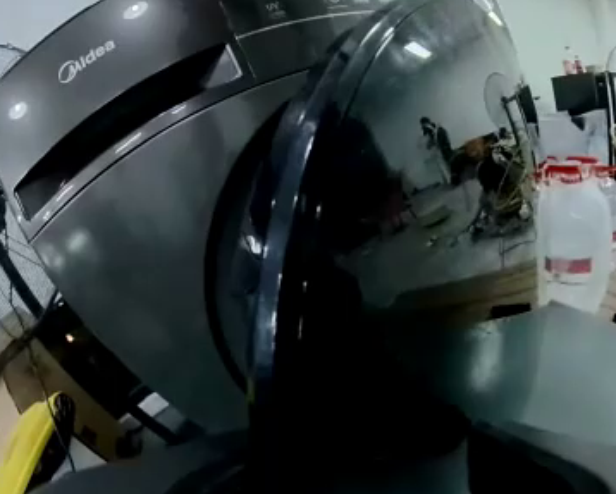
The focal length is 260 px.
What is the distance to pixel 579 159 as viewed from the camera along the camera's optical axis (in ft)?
1.73

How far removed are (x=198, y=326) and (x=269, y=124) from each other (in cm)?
16.8

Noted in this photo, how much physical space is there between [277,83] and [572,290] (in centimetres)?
94.4

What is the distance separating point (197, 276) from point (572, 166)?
2.941ft

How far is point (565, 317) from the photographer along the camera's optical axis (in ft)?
1.64

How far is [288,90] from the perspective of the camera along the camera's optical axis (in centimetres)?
19.5

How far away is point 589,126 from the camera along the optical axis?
0.74 m

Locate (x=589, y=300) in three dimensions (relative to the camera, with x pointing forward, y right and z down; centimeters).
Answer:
(51.3, 90.1, 13.9)

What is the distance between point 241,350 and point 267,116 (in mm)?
197

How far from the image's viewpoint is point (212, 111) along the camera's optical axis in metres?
0.18

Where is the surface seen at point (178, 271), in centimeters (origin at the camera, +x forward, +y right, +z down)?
(20.3, -10.1, 1.6)

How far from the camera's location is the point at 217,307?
0.725 ft

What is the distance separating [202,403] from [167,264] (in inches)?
5.54

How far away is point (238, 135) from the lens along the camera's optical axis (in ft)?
0.64

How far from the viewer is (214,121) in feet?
0.61

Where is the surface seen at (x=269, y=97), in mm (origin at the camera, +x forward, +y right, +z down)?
(192, -33, -111)

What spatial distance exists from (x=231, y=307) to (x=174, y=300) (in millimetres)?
46

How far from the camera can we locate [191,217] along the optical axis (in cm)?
19.8
